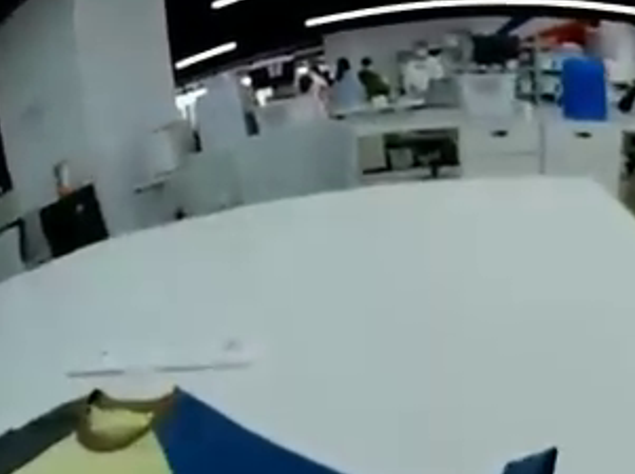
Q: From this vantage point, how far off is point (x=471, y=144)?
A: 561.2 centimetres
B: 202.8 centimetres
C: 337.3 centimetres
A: B
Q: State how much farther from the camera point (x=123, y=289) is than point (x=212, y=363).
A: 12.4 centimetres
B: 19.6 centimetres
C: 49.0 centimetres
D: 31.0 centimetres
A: D
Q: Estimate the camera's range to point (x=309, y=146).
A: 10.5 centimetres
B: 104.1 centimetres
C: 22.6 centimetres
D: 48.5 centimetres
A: B
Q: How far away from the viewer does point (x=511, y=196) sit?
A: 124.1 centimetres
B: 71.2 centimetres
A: B
